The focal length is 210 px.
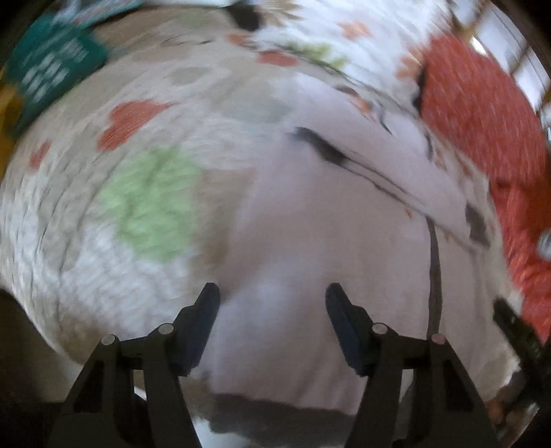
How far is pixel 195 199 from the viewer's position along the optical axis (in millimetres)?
148

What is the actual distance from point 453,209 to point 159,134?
38.8cm

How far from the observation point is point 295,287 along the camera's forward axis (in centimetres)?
13.7

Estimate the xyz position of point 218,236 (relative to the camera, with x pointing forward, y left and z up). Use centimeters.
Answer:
(14.3, 3.7, -0.4)

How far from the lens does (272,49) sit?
0.320 meters

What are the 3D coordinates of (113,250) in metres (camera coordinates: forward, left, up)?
(0.118, 0.112, -0.013)

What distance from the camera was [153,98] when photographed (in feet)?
0.619

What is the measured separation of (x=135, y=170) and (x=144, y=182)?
0.018 m

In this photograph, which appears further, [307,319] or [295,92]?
[295,92]

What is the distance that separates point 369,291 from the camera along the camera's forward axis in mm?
154

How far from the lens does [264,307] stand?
12.7 cm

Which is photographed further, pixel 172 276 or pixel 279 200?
pixel 279 200

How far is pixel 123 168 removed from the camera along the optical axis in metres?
0.140

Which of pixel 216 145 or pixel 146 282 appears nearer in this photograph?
pixel 146 282

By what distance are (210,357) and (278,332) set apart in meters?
0.046

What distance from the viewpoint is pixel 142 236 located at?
12.7 centimetres

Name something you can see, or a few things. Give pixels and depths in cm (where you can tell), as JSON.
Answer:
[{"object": "pale pink garment", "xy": [310, 241], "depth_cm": 15.7}, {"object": "patterned blanket", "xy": [145, 207], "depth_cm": 13.5}, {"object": "red speckled garment", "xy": [482, 114]}]

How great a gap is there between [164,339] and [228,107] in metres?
0.244
